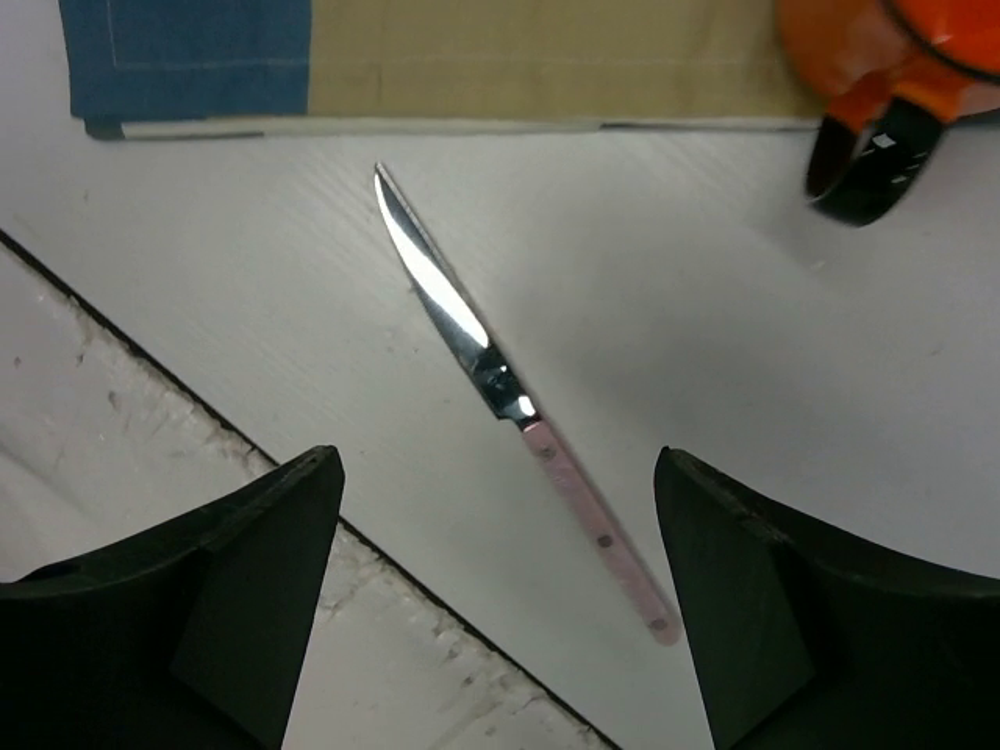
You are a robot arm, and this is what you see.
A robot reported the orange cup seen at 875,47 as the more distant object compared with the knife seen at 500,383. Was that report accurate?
no
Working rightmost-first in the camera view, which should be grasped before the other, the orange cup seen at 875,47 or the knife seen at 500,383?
the orange cup
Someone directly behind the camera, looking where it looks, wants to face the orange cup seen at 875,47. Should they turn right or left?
right
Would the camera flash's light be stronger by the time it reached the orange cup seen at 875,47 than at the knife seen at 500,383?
yes
